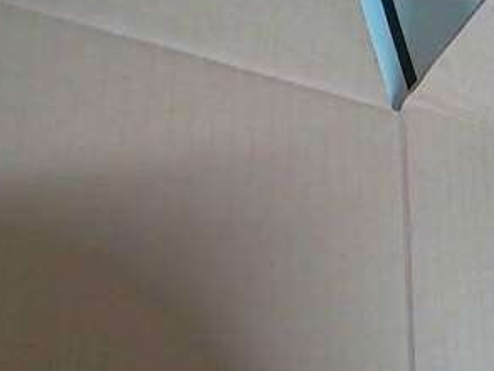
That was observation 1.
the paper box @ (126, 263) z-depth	11.2 cm
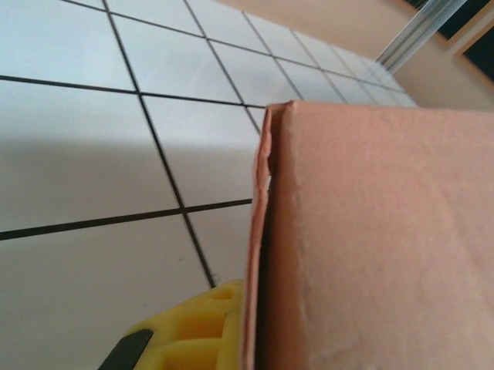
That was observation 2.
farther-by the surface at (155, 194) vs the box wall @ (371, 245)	12.0 cm
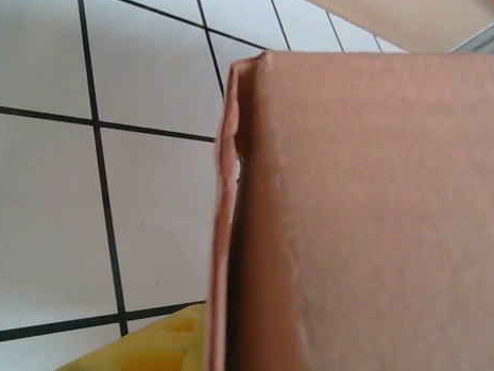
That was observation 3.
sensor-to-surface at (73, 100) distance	21.3 cm
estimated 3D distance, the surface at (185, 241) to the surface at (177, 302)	3.3 cm
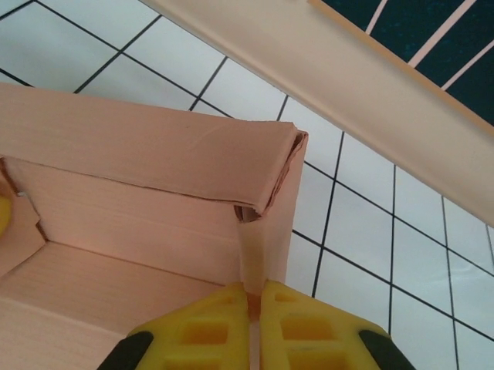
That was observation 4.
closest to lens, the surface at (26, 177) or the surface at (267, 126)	the surface at (267, 126)
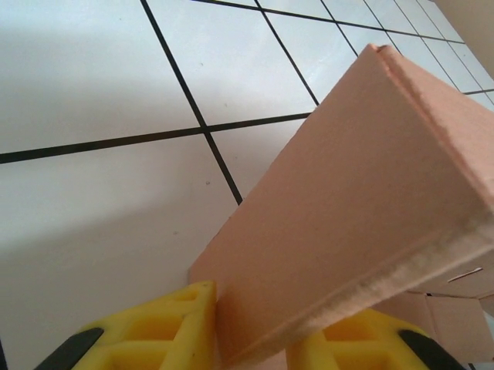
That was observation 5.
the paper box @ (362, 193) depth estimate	5.9 cm
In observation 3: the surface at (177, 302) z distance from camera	20.6 cm
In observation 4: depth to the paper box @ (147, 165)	9.0 cm
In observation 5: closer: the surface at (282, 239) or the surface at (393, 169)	the surface at (393, 169)
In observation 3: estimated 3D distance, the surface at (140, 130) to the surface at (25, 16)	8.6 cm
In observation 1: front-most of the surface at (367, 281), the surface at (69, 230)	the surface at (69, 230)
